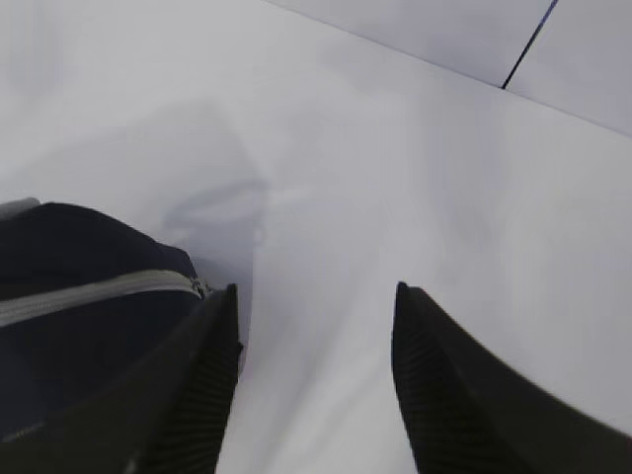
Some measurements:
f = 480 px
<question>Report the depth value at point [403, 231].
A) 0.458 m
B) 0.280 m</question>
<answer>A</answer>
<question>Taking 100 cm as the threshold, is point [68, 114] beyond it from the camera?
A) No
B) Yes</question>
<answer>A</answer>
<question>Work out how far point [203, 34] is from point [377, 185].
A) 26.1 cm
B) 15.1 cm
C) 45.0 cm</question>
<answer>A</answer>
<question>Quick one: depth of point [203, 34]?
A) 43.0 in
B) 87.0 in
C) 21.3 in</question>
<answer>C</answer>
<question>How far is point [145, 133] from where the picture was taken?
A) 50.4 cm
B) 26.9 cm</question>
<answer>A</answer>
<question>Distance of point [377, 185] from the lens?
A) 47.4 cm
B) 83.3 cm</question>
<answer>A</answer>
